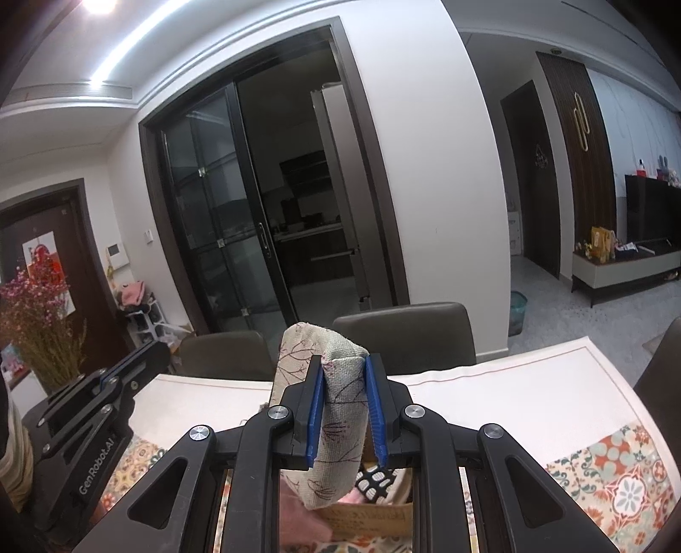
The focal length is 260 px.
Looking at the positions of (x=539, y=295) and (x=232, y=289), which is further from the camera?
(x=539, y=295)

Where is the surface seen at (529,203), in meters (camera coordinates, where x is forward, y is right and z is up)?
(2.486, 2.253, 1.096)

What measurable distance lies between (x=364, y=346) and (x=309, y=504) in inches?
22.41

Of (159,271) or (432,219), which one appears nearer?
(432,219)

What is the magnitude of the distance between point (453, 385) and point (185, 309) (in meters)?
1.843

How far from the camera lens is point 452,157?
105.5 cm

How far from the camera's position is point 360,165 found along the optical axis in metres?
1.334

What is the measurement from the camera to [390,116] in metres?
1.026

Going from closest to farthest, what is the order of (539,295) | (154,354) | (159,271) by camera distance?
(154,354) < (159,271) < (539,295)

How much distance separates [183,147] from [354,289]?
2.365 m

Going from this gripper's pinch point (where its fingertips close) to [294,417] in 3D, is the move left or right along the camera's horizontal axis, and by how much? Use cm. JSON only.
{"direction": "left", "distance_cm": 1.7}

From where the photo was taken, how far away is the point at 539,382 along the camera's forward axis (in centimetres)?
41.1

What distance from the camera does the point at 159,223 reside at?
1.463 metres

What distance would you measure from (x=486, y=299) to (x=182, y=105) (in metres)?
2.282

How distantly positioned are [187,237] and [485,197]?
6.167 ft

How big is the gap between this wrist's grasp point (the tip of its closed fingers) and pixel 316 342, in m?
0.019

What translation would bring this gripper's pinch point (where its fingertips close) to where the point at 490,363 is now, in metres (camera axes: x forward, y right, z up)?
(0.387, 0.332, -0.123)

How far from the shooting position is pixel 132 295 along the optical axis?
1526 millimetres

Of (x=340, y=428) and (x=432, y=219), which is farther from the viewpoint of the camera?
(x=432, y=219)

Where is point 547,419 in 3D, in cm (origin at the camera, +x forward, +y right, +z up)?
(32.8, 36.6, -22.8)

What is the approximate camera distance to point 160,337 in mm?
1614

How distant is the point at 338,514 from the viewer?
212mm

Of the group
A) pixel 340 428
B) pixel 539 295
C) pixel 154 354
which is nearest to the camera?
pixel 340 428

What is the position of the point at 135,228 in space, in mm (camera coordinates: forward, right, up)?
(1502, -1615, 499)

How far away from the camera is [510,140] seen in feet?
8.010

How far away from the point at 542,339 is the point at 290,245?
3075 mm

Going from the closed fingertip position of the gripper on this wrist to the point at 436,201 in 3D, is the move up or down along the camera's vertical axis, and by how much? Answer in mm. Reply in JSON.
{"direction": "up", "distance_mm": 478}
